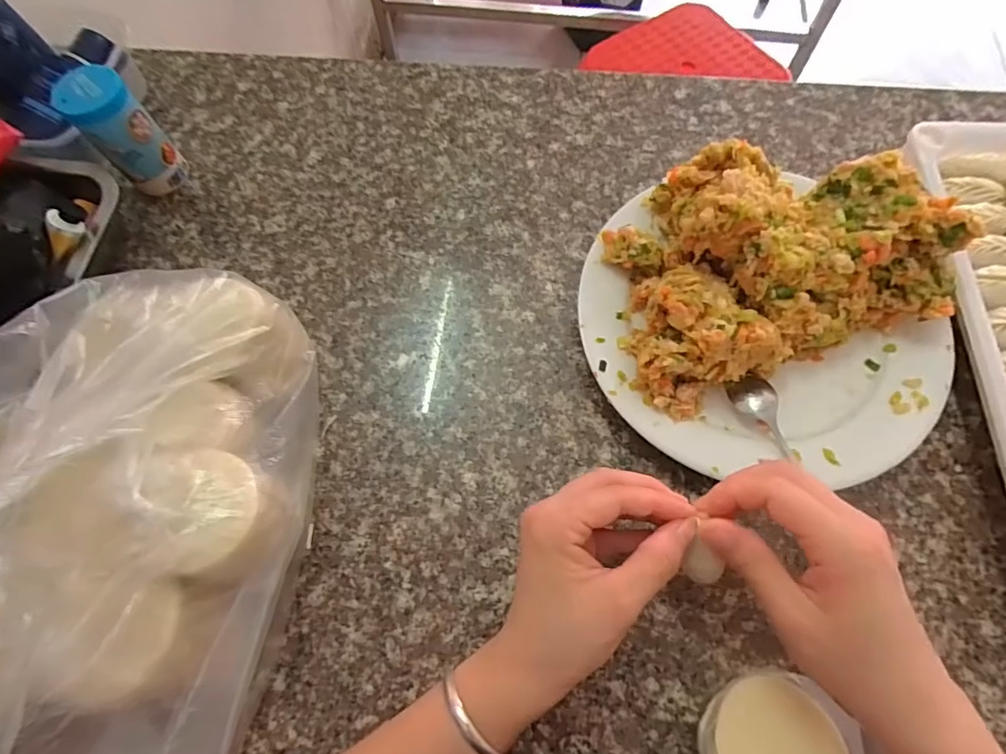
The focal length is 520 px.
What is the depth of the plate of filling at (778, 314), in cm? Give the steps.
Endpoints: (578, 309), (955, 309)
Physical size ≈ 25.2 cm
Size in the image = 955 - 578 = 377 px
Depth = focal length · physical size / size in the image = 520 · 25.2 / 377 = 34.8 cm
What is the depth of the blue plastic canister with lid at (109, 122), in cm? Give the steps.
Endpoints: (66, 72), (180, 187)
Physical size ≈ 12.9 cm
Size in the image = √((180 - 66)² + (187 - 72)²) = 162 px
Depth = focal length · physical size / size in the image = 520 · 12.9 / 162 = 41.4 cm
